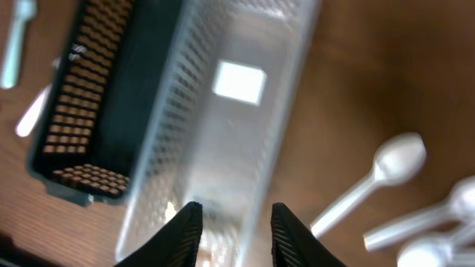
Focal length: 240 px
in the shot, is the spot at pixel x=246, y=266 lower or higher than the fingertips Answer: Lower.
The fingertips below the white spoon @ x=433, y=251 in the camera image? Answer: No.
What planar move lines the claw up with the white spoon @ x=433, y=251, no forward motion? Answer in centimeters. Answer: Right 23.2 centimeters / down 17.4 centimeters.
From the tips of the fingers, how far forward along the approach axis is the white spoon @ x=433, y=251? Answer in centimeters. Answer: Roughly 12.8 centimeters.
